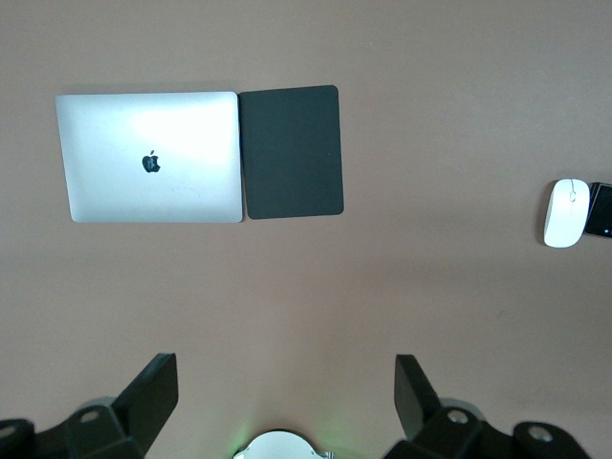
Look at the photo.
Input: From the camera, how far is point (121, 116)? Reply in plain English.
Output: Point (121, 116) has a depth from the camera of 60.1 centimetres.
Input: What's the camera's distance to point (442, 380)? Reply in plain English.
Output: Measured from the camera, point (442, 380) is 68.0 centimetres away.
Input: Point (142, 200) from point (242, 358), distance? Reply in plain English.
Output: In the real scene, point (142, 200) and point (242, 358) are separated by 33.5 centimetres, point to point.
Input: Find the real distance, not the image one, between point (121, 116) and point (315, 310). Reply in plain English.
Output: distance from point (121, 116) to point (315, 310) is roughly 46.0 centimetres
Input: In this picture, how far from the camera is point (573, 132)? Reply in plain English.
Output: The estimated depth of point (573, 132) from the camera is 58.7 centimetres.
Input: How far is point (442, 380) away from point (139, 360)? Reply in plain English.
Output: distance from point (442, 380) to point (139, 360) is roughly 56.8 centimetres
